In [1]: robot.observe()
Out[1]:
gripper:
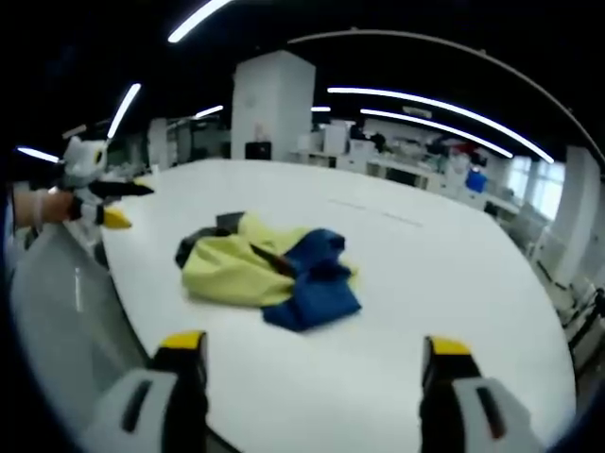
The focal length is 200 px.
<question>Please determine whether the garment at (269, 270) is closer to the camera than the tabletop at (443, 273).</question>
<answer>Yes.</answer>
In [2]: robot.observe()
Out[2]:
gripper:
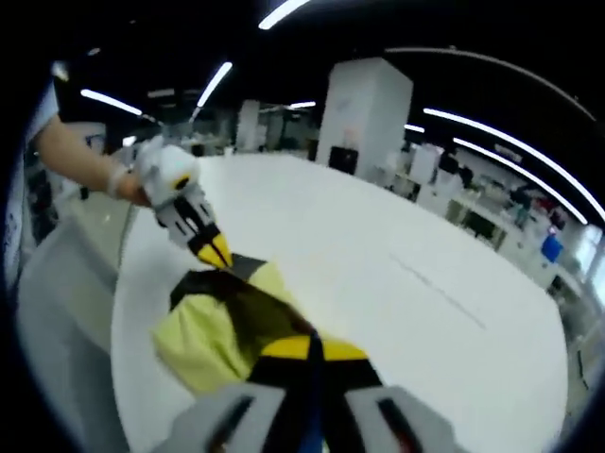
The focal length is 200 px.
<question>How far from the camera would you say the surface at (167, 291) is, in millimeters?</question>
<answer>Roughly 253 mm.</answer>
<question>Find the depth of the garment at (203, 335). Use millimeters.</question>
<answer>Roughly 179 mm.</answer>
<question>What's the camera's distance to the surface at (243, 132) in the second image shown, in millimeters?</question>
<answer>Roughly 4778 mm.</answer>
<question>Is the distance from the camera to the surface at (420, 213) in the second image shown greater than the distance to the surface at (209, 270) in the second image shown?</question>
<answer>Yes.</answer>
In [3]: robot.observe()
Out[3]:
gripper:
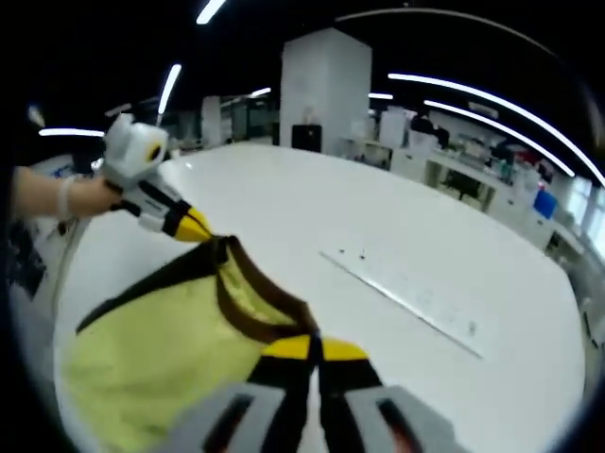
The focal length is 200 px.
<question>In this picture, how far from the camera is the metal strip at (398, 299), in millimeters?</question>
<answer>Roughly 237 mm.</answer>
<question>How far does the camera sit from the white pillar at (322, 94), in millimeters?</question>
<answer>Roughly 2013 mm.</answer>
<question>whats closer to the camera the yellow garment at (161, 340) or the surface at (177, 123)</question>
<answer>The yellow garment at (161, 340).</answer>
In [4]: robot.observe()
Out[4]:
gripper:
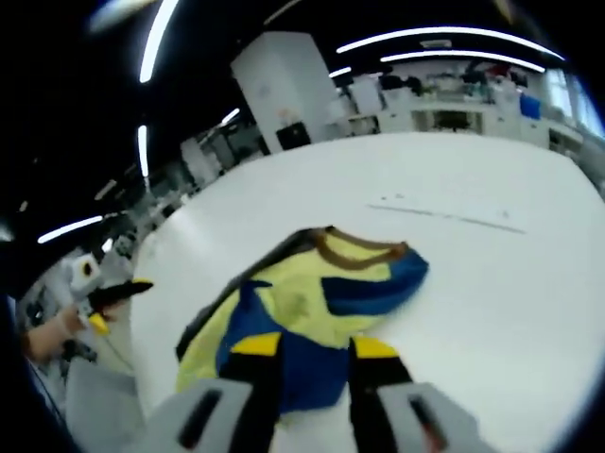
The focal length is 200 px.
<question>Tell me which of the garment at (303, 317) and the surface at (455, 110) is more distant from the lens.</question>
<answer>The surface at (455, 110).</answer>
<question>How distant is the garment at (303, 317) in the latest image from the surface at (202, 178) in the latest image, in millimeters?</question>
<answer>Roughly 5917 mm.</answer>
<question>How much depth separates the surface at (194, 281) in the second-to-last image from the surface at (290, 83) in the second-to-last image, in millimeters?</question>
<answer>Roughly 1995 mm.</answer>
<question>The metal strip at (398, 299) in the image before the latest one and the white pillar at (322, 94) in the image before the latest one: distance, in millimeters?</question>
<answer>Roughly 2677 mm.</answer>
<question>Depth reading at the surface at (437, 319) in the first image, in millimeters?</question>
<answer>Roughly 211 mm.</answer>
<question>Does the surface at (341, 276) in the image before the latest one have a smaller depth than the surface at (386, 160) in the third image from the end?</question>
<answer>Yes.</answer>
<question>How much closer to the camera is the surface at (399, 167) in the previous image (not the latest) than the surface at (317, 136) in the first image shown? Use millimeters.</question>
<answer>681 mm.</answer>
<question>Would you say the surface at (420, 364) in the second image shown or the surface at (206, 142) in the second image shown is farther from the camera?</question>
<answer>The surface at (206, 142) in the second image shown.</answer>
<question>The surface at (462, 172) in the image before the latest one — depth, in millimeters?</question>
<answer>Roughly 1446 mm.</answer>
